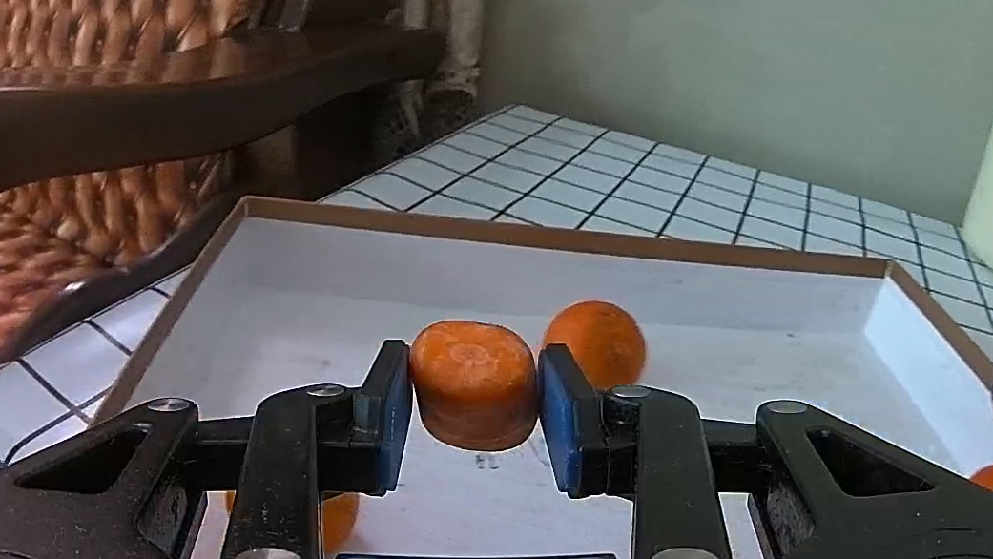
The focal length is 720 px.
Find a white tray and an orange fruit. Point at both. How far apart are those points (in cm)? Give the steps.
White tray: pixel (294, 294), depth ~ 32.0 cm
Orange fruit: pixel (601, 337), depth ~ 26.7 cm
Offset in the image plane ~ 13.2 cm
Depth offset = 32.0 - 26.7 = 5.3 cm
Distance = sqrt(offset in the image plane**2 + depth offset**2) = sqrt(13.2**2 + 5.3**2) = 14.2 cm
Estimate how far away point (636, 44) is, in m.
0.644
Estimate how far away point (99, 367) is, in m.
0.256
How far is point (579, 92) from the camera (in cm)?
68.2
